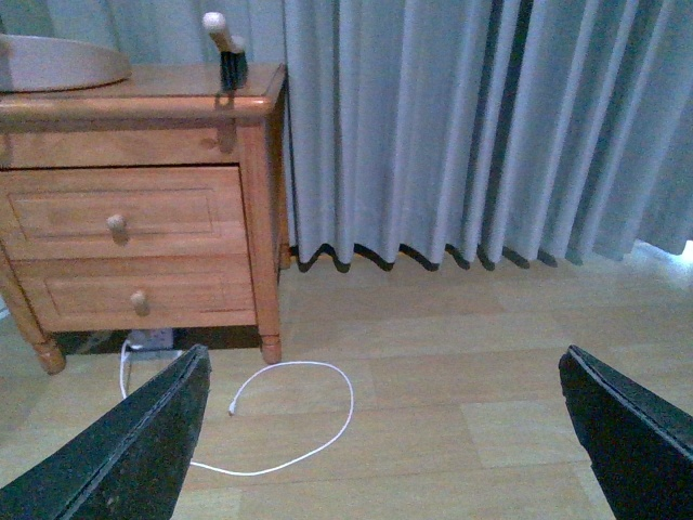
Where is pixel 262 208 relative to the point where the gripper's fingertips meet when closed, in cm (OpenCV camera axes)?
(-14.1, -11.1, 58.2)

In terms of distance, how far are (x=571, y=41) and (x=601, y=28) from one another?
0.068 metres

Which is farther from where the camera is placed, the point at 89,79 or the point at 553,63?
the point at 553,63

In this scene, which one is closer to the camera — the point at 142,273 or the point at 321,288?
the point at 142,273

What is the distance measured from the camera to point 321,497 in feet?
2.106

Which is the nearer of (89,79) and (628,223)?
(89,79)

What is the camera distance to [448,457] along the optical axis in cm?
70.5

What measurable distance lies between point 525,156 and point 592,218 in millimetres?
253

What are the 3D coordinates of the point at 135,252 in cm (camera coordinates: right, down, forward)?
(-34.7, -1.9, 70.6)

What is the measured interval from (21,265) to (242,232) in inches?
14.65

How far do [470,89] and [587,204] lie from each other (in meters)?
0.443

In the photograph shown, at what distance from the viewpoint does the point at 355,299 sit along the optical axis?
108.5 cm

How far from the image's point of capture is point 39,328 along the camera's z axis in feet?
2.555

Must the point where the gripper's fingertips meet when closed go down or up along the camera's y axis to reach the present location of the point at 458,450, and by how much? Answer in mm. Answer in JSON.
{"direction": "down", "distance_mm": 288}

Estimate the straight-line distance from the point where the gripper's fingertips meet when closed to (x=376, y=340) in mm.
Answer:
871

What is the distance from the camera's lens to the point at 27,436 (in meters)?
0.725

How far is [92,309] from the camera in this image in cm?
75.8

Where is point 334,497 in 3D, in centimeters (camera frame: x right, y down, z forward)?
(-1.9, 34.9, 64.2)

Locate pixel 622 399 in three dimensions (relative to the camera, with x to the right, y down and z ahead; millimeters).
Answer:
(52, 25, 80)

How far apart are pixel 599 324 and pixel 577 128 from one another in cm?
45.4

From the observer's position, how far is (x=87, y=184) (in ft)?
2.124

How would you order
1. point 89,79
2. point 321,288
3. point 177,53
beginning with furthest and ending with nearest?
point 321,288 → point 177,53 → point 89,79

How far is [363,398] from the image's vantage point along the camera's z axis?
816 millimetres

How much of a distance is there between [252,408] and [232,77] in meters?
0.569

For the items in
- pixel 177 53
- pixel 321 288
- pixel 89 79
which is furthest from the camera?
pixel 321 288

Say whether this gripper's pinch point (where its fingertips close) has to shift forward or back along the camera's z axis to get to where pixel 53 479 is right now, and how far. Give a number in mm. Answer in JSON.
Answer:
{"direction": "back", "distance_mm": 38}

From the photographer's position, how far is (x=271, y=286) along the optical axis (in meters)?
0.760
